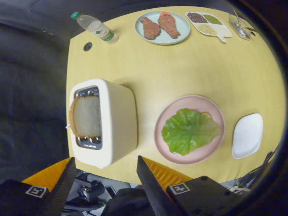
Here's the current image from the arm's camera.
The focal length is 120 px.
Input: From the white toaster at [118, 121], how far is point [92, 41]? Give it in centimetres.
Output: 48.3 centimeters
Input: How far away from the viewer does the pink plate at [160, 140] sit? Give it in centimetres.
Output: 35.7 centimeters
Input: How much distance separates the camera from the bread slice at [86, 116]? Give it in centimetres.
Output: 21.4 centimeters
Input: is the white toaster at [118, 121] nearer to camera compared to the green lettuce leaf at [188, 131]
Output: Yes
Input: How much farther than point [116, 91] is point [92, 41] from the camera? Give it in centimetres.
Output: 20.0 centimeters
